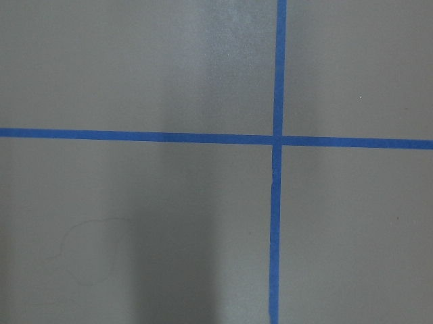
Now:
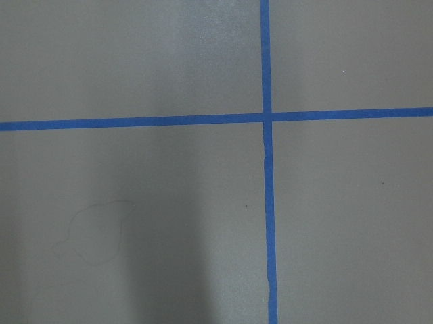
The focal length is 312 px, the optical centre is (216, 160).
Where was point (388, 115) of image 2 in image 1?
[406, 146]
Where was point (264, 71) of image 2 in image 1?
[277, 91]
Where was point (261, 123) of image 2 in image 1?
[270, 146]
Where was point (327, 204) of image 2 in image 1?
[336, 237]
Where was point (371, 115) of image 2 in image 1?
[387, 145]
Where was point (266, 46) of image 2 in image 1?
[281, 66]
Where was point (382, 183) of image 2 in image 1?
[397, 218]
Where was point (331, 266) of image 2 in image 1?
[338, 304]
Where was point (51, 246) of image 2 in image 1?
[42, 261]
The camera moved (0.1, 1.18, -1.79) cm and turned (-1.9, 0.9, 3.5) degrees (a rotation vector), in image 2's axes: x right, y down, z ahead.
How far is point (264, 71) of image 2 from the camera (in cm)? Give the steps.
In image 1: (277, 91)
Lens distortion: small
Corrected for the turn = (277, 91) rotated by (1.9, -0.9, -3.5) degrees = (268, 77)
Shift in y = 77 - 71 = 6 px, too small to triangulate
Estimated depth ~ 34.4 cm
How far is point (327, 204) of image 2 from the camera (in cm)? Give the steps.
In image 1: (336, 237)
Lens distortion: small
Corrected for the turn = (336, 237) rotated by (1.9, -0.9, -3.5) degrees = (334, 218)
Shift in y = 218 - 204 = 14 px
Pixels from centre = 218 - 160 = 58 px
Depth = (focal length * move down - pixels from centre * move ahead) / shift = (312 * 1.18 - 58 * (-1.79)) / 14 = (368.16 - (-103.82)) / 14 = 471.98 / 14 = 33.7 cm
